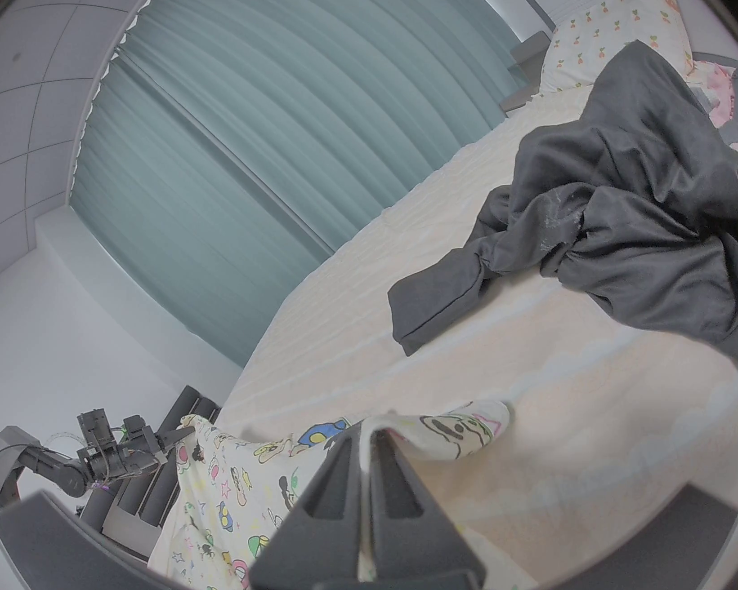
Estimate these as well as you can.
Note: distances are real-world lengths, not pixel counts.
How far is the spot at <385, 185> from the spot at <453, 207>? Roughly 867 mm.
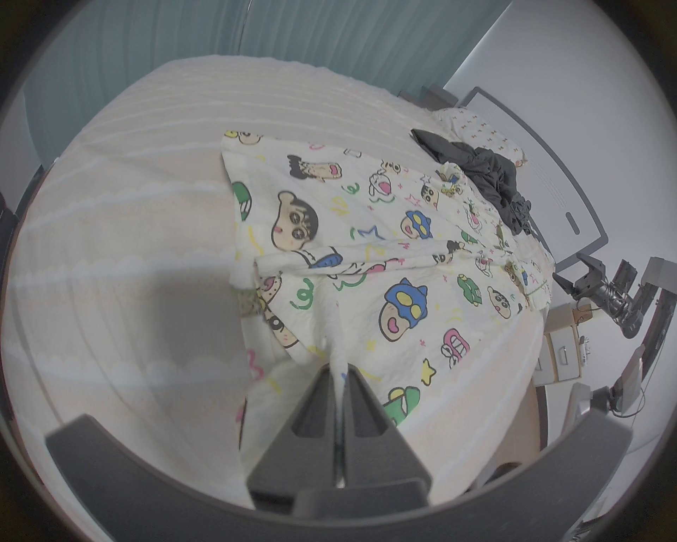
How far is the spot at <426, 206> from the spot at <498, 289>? Roughly 161 mm.
